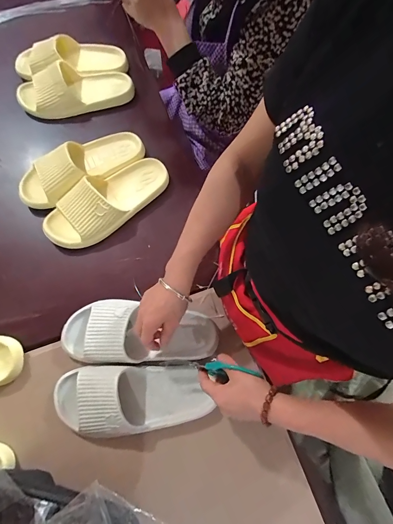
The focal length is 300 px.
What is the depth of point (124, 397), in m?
0.446
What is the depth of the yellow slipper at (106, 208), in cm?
60.1
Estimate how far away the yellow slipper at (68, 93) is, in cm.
68.6
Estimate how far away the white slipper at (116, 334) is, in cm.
51.0
